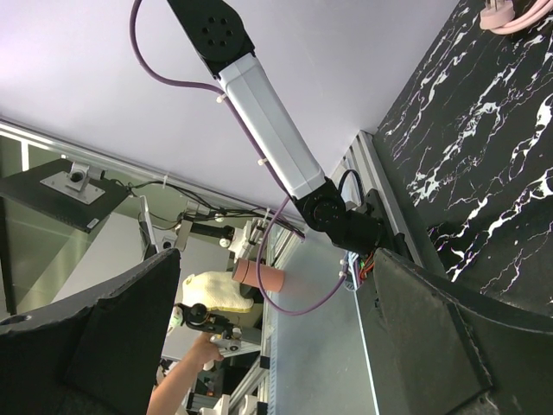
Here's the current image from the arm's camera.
the point at (123, 273) depth (centimetres):
11.1
the point at (87, 367) depth value (centimetres):
7.7
the point at (469, 202)/the point at (148, 39) closer to camera:
point at (469, 202)
depth at the point at (232, 79) (centimetres):
41.2
far object the point at (252, 142) vs the point at (23, 288):
point at (23, 288)
